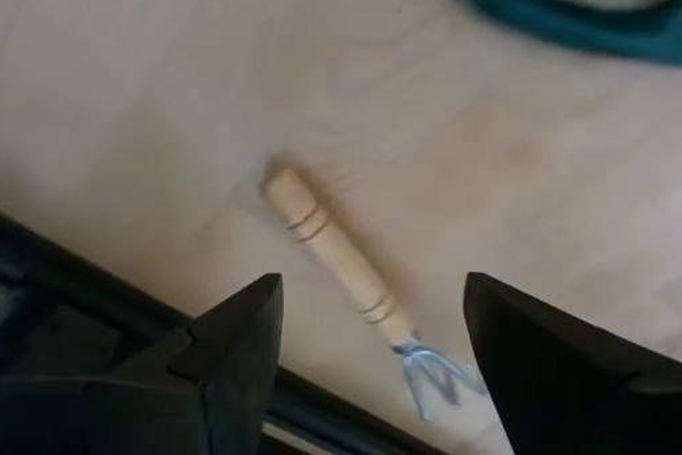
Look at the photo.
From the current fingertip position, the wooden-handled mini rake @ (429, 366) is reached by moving two inches right, four inches down and four inches forward.
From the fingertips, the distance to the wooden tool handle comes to three inches.
